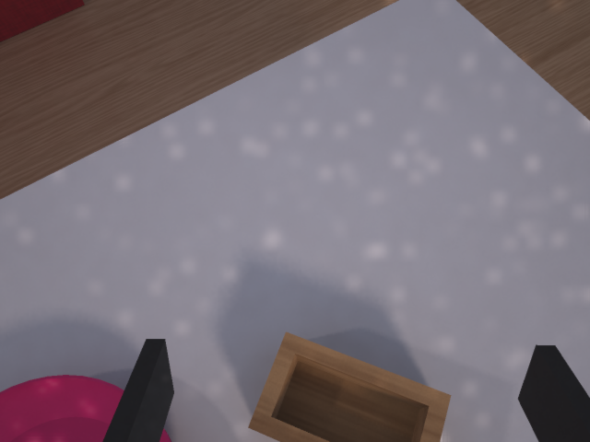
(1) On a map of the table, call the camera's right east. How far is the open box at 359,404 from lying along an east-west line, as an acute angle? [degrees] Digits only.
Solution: 21
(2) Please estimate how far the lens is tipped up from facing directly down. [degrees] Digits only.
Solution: 25
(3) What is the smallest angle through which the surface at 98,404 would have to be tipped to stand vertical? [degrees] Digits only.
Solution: 57
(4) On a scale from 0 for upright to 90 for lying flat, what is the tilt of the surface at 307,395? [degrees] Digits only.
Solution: 90
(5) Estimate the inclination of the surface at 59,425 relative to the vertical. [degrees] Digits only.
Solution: 90
